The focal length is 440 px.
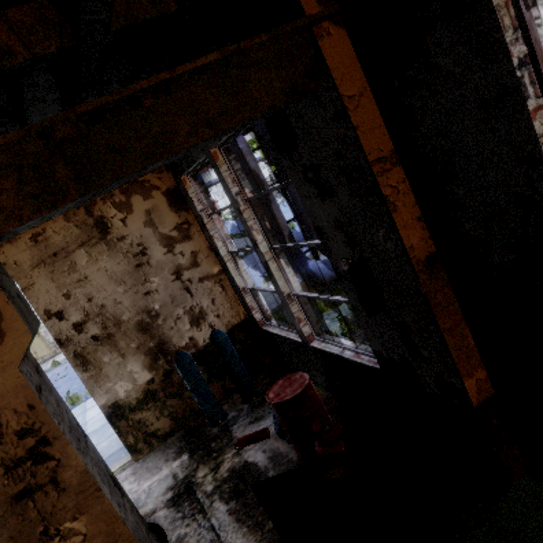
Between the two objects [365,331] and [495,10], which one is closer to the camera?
[495,10]

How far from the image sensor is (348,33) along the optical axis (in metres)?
2.96

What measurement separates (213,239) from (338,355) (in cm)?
339

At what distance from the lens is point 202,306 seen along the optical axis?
845cm

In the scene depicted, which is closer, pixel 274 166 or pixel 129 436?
pixel 129 436

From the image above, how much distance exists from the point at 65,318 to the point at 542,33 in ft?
24.5

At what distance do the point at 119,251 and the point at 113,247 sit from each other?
14 centimetres

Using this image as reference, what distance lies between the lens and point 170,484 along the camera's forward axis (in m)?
6.78

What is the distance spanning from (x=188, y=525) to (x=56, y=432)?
165 inches

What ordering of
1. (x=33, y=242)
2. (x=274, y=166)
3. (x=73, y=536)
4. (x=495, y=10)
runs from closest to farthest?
(x=495, y=10) → (x=73, y=536) → (x=33, y=242) → (x=274, y=166)

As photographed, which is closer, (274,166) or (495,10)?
(495,10)

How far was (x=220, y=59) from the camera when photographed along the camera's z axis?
8.56 ft

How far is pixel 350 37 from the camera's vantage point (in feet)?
9.75

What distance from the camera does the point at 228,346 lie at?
790 cm

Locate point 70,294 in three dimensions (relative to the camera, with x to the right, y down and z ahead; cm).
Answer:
(-348, 40, 751)

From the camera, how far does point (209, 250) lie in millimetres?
8491

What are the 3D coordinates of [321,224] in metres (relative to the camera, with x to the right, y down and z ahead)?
(0.50, -0.48, 4.53)

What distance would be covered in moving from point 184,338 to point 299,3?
6.49 m

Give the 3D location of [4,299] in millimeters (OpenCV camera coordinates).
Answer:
(-1364, 145, 2210)

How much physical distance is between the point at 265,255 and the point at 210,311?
2.63 meters

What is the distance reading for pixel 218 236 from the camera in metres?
8.11

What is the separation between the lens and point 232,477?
6214 mm

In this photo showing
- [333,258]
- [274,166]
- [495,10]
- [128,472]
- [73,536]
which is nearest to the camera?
[495,10]
